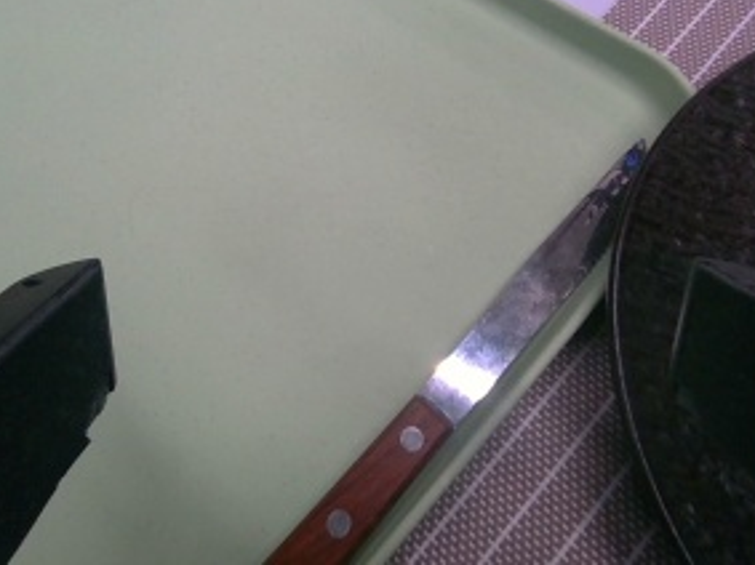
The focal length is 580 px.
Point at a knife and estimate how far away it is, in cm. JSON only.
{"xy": [334, 531], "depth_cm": 14.1}
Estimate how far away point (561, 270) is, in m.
0.168
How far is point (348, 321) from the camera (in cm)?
17.3
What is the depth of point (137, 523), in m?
0.157
